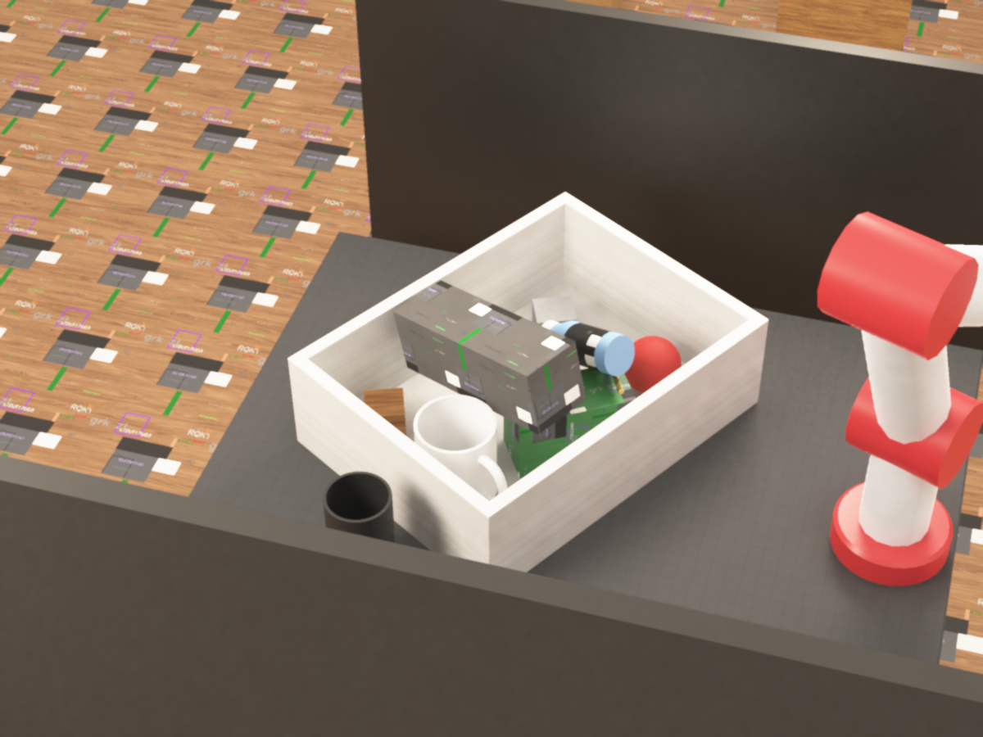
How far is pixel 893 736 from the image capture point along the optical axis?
3.412ft

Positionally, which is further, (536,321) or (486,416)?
(536,321)

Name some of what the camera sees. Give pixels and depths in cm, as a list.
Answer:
- bottle (597, 346): 180.5 cm

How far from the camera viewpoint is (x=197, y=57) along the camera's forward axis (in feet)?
12.30

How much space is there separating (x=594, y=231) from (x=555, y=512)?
384mm

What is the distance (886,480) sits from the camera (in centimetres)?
169.0

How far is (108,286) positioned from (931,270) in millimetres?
2098

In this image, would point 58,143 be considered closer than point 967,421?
No

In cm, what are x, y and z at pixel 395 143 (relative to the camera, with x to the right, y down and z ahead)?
(-12.0, -27.9, 221.3)

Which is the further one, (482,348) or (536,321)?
(536,321)

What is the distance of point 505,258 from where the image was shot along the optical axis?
1.98 m

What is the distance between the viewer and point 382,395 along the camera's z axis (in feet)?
6.19

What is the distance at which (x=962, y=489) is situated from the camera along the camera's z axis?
1844mm

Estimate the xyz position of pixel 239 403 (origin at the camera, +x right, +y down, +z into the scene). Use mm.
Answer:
(-423, 58, 2992)

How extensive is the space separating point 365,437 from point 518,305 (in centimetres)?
34.1

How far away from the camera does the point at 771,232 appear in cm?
213.6

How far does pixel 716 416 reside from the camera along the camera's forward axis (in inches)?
74.27

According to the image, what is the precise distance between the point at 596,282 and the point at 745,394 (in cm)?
23.3
